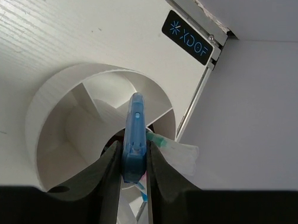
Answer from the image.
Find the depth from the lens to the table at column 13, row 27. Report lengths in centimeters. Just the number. 23
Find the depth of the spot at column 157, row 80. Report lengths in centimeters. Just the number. 35
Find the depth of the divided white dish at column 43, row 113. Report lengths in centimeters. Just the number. 18
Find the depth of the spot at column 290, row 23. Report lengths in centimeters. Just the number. 33
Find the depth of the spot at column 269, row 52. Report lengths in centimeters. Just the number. 39
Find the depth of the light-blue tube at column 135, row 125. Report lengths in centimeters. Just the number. 14
